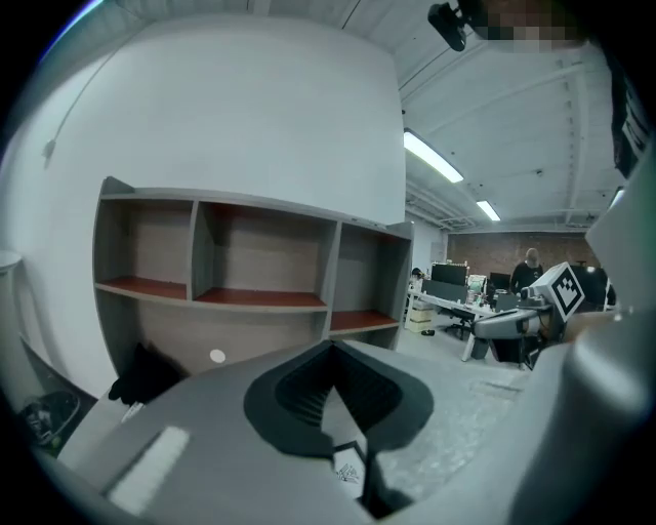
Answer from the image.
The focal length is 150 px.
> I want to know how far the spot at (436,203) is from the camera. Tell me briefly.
10.1 ft or so.
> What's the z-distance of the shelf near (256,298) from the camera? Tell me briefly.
Around 1.1 ft.
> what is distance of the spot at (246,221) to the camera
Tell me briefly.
Close to 1.3 ft.
